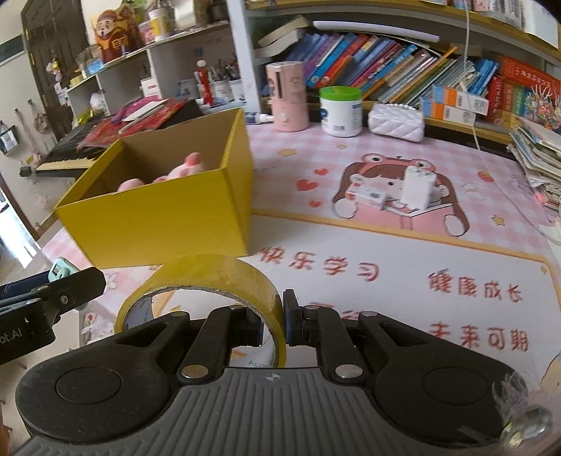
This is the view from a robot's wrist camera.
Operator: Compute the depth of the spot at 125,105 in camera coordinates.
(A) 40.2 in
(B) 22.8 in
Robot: (A)
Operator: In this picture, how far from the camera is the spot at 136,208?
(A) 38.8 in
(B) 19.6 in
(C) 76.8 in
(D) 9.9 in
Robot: (D)
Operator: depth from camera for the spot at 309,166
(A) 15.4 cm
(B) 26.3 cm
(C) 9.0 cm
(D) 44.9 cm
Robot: (D)
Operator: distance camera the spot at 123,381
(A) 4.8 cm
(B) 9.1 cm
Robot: (A)
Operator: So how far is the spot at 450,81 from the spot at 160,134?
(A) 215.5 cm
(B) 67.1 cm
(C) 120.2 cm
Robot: (B)
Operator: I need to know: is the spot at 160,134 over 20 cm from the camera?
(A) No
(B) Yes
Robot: (B)
